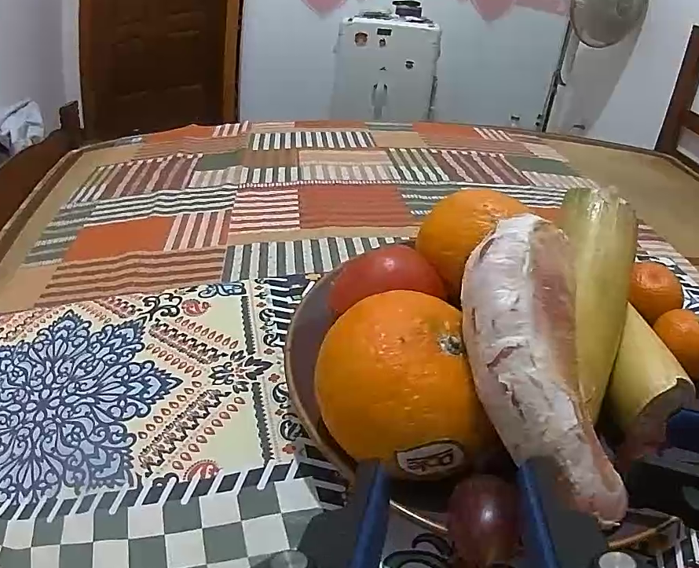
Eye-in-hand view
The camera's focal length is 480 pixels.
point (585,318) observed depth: 152 millimetres
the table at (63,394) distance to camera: 203 millimetres
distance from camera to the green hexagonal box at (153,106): green hexagonal box not found
